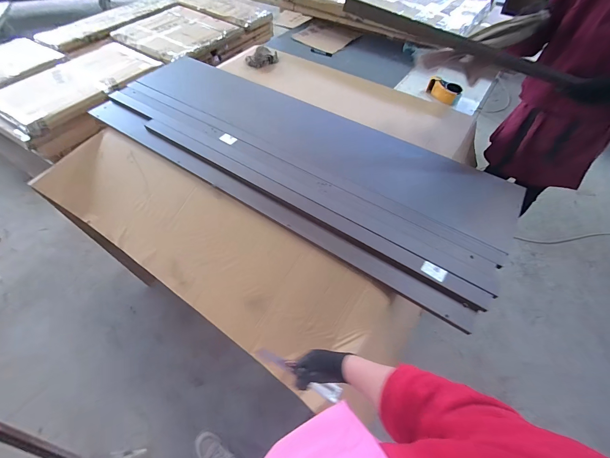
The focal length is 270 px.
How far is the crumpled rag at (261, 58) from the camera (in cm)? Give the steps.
Edges: (245, 62), (277, 52)
Physical size ~ 17.8 cm
Size in the image = sqrt((277 - 245)**2 + (62 - 52)**2) = 34 px
Distance from the camera = focal length * physical size / size in the image = 270 * 17.8 / 34 = 141.4 cm
